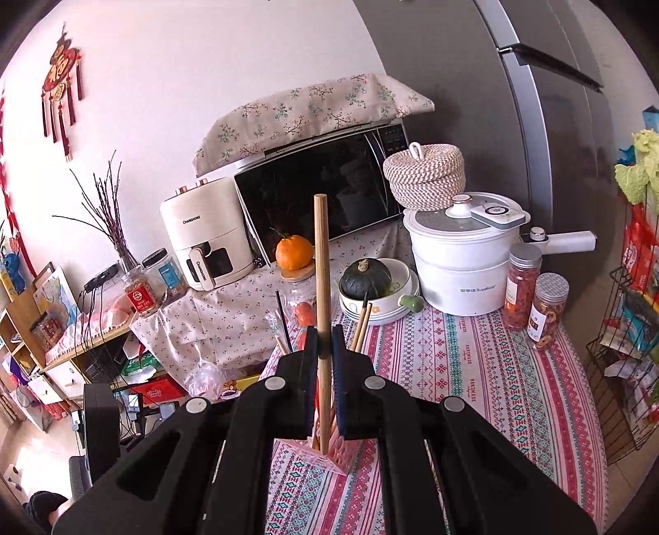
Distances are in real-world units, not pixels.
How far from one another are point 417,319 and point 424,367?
0.12 m

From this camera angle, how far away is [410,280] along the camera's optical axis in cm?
47.1

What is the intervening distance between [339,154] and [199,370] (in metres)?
0.73

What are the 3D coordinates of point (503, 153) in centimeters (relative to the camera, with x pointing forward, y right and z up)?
(45.9, 44.0, 29.2)

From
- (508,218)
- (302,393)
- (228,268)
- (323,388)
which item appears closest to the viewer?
(302,393)

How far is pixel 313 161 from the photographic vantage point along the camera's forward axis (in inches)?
22.07

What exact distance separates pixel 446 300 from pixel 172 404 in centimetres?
89.1

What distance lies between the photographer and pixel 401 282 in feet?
1.60

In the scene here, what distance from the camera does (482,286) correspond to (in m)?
0.37

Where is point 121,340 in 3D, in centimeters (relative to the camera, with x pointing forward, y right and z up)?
(79.0, -86.3, -28.9)

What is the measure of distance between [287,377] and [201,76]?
3.382 ft

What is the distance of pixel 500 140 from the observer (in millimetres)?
446

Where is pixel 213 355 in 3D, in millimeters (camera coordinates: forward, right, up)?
(705, -347, -260)

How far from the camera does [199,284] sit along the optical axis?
672 mm

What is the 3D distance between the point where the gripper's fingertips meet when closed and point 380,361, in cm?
32.7

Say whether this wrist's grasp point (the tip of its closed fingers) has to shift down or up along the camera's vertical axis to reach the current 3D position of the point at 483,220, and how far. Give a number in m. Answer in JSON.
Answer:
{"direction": "up", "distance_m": 0.118}

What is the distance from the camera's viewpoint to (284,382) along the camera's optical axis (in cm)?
7.8

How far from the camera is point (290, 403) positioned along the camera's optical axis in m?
0.07

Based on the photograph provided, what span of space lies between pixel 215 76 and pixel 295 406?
3.361 ft

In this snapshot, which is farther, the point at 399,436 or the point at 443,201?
the point at 443,201

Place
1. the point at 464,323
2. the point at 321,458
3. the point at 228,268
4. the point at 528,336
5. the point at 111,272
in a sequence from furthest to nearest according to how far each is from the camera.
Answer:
the point at 111,272
the point at 228,268
the point at 464,323
the point at 528,336
the point at 321,458

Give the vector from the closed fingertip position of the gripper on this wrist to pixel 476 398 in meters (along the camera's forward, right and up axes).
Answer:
(0.157, 0.219, -0.147)

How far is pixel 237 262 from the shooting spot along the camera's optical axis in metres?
0.69

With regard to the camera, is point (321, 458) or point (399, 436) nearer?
point (399, 436)

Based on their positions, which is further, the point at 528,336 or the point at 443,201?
the point at 443,201

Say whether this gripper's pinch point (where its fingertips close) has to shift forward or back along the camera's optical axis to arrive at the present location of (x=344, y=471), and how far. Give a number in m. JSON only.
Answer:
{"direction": "forward", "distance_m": 0.120}

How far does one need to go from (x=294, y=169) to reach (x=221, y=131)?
0.20 m
